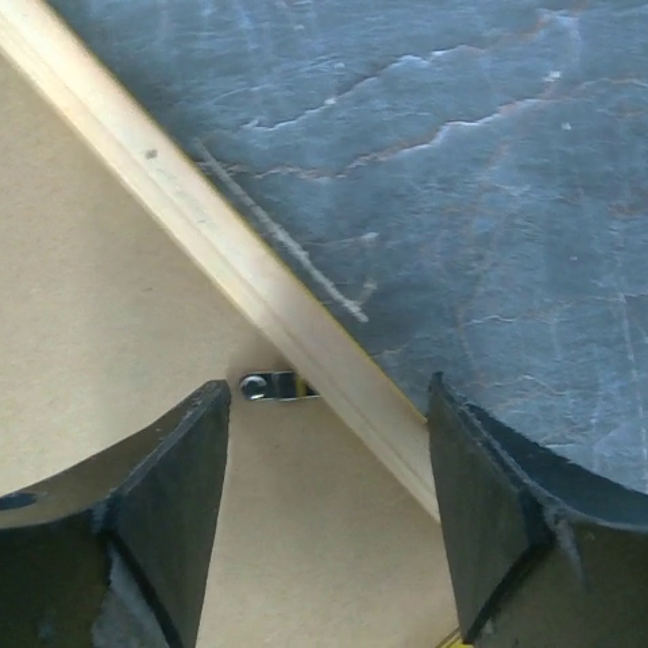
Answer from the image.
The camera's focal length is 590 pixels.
end effector lateral offset to the metal clip seen at (270, 385) ... 1.6 cm to the left
measured depth of the metal clip seen at (270, 385) ... 16.4 cm
